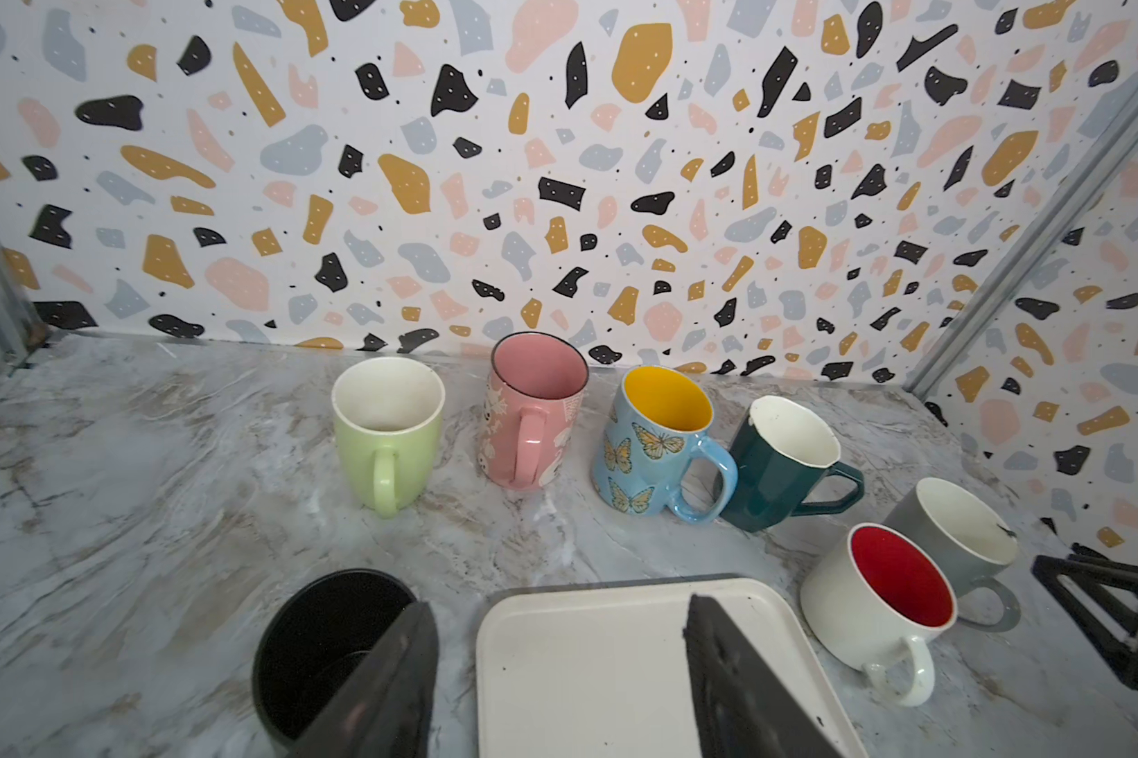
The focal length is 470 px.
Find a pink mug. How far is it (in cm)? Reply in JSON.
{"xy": [541, 372], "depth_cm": 44.4}
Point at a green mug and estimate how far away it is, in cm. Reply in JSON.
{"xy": [389, 392], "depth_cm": 39.7}
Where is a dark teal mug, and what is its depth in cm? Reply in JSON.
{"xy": [768, 493], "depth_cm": 42.5}
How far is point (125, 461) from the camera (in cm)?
38.3
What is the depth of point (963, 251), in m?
0.663
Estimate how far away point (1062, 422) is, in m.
0.633
